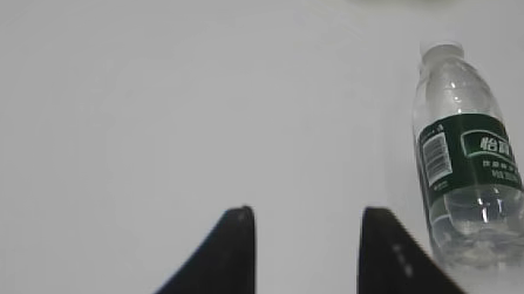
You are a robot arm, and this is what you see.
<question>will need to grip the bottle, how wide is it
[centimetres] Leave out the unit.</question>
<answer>5.8</answer>
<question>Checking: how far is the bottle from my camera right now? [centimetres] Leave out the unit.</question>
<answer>34.2</answer>
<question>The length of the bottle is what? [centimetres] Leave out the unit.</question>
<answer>16.4</answer>
